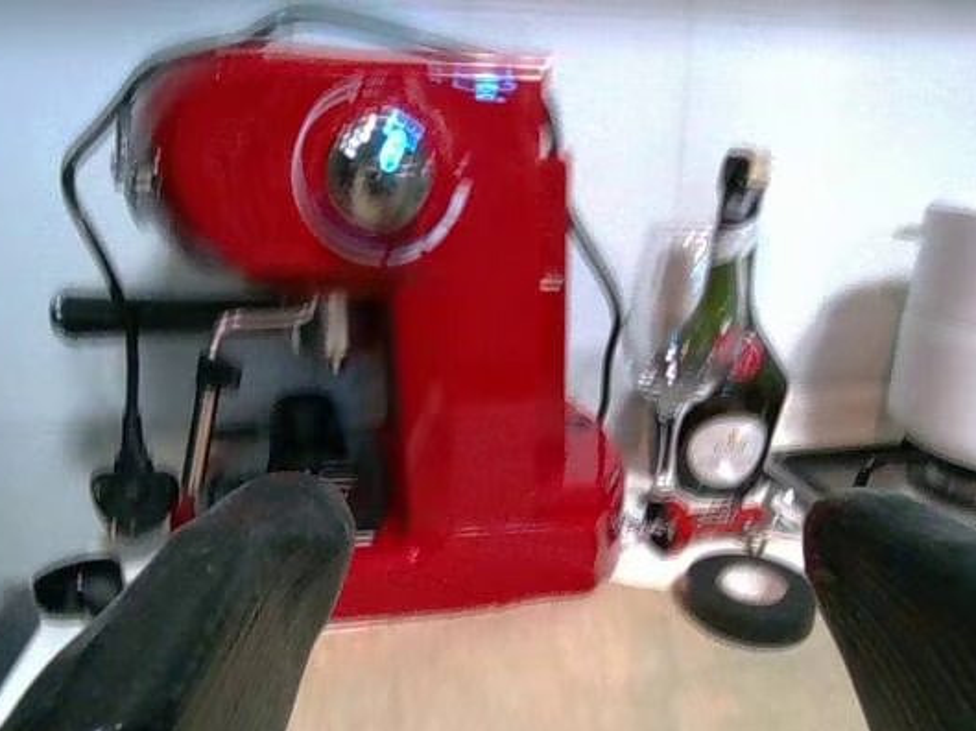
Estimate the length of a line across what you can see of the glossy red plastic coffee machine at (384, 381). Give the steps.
Physical size ≈ 27.5 cm
Edges: (324, 51), (426, 609)
Size in the image = √((426 - 324)² + (609 - 51)²) = 567 px
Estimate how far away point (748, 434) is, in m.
0.522
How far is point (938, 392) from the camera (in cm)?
49.9
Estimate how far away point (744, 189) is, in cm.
48.3
